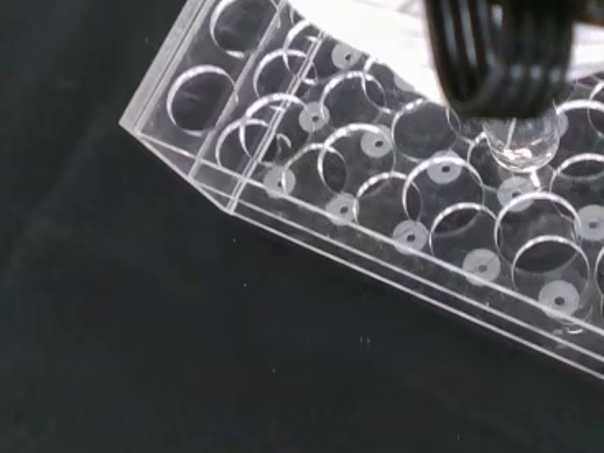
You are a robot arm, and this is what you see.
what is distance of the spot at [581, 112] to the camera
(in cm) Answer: approx. 29.2 cm
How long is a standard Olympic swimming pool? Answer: 50 metres
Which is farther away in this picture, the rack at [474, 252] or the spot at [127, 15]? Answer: the spot at [127, 15]
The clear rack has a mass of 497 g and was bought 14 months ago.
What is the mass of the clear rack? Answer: 497 g
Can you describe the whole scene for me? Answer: A clear plastic rack with rows of round holes sits on a dark surface, running off the right side of the view. A clear, rounded glass or plastic item rests in one of the holes. At the top, a black ribbed part and something bright white cover part of the rack.
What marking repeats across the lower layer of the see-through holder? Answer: Pale discs with dark centres
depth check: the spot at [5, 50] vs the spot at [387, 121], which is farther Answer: the spot at [5, 50]
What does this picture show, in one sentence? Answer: It shows a transparent rack full of round openings on a dark surface, seen from above with a black ribbed part in the way at the top.
